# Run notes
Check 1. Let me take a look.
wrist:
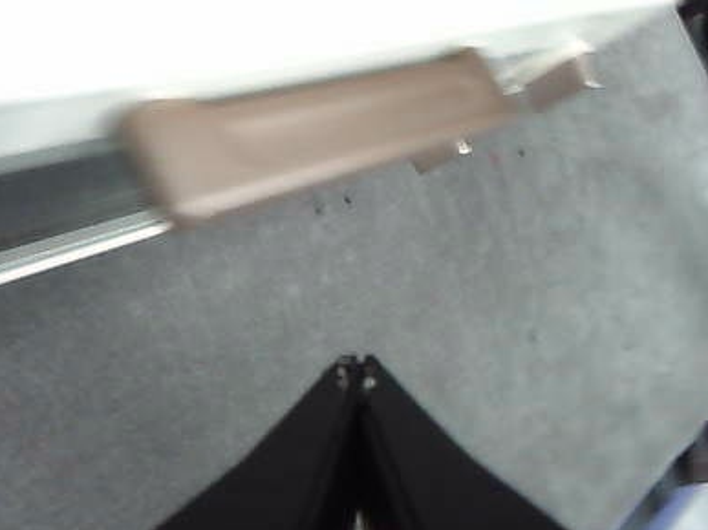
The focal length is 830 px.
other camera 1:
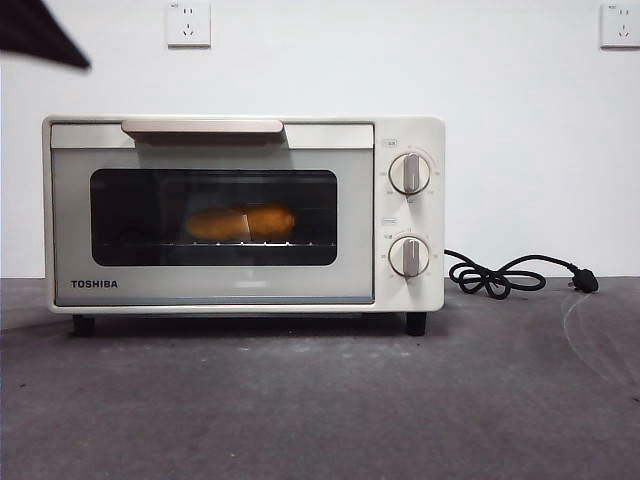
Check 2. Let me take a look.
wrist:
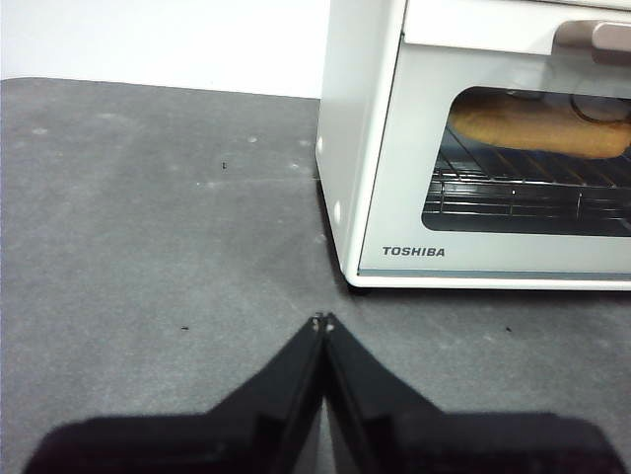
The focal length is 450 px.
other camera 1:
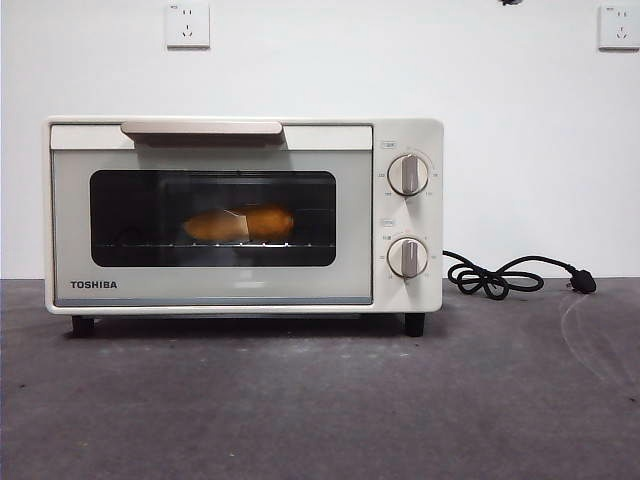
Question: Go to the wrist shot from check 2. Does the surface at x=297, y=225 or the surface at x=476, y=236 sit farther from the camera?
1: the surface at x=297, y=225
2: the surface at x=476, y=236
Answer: 1

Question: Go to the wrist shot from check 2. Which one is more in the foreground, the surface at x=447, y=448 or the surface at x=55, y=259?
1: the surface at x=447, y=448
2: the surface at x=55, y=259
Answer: 1

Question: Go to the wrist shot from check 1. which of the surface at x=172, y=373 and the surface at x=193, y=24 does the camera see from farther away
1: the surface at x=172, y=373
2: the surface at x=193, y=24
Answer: 1

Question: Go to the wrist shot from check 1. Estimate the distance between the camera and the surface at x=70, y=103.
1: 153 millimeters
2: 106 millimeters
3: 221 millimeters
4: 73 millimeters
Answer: 1

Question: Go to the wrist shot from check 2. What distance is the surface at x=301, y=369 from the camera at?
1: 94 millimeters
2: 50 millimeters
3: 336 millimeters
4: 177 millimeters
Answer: 1

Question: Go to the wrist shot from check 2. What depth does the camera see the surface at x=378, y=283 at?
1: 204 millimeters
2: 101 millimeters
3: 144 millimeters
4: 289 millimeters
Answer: 4

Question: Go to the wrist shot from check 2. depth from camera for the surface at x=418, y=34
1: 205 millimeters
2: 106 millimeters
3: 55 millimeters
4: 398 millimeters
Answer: 1

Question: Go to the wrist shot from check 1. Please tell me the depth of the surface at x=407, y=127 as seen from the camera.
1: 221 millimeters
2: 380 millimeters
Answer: 1

